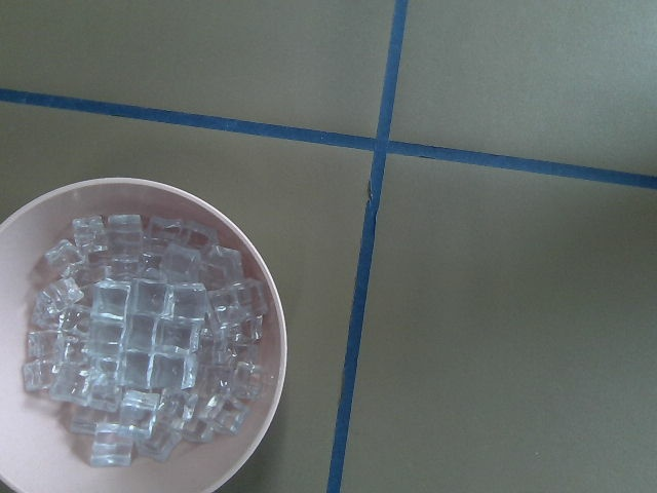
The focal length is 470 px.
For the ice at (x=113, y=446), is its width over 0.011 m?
yes
